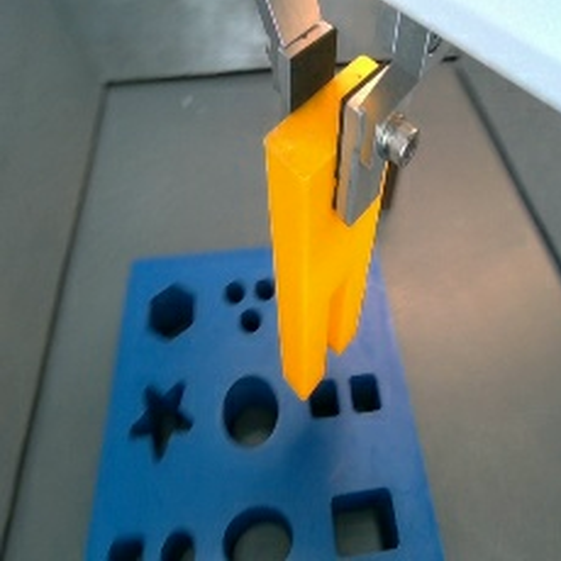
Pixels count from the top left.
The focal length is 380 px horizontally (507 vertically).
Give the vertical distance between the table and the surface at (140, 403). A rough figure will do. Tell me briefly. It's 5 cm up.
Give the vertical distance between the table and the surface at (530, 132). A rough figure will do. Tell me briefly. It's 3 cm up.
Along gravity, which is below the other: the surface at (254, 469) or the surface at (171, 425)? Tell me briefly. The surface at (171, 425) is lower.
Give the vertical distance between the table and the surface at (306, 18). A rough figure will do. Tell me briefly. Its height is 27 cm.
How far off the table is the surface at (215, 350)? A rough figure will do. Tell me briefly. Its height is 5 cm.
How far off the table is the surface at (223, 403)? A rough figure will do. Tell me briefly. Its height is 5 cm.
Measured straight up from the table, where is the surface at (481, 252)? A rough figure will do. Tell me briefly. It's 0 cm up.
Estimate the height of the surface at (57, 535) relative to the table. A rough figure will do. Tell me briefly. Its height is 0 cm.
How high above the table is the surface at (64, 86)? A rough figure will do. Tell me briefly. It's 5 cm up.
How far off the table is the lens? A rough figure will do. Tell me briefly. It's 33 cm up.
